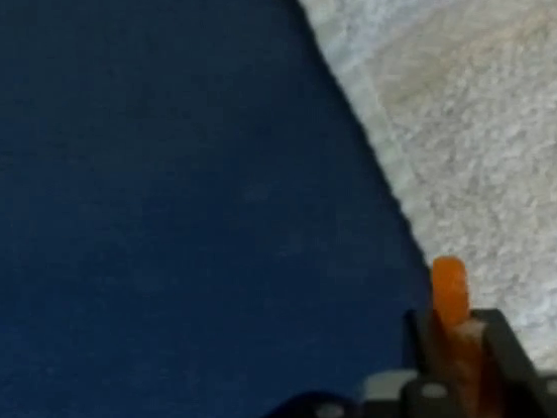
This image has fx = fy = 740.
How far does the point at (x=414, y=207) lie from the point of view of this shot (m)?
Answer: 0.188
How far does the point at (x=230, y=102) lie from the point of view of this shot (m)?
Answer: 0.187
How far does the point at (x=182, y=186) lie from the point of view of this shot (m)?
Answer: 0.194
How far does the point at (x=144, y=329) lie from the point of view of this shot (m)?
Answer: 0.205
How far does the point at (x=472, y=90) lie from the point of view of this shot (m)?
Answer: 0.179
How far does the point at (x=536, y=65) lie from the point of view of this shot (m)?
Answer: 0.177
